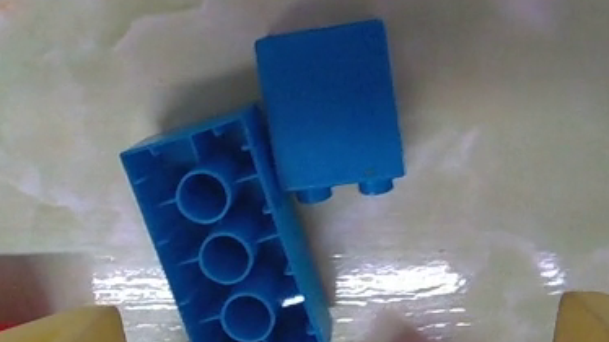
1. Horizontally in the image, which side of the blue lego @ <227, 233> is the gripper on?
Right.
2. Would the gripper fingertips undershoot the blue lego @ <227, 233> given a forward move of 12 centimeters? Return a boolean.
False
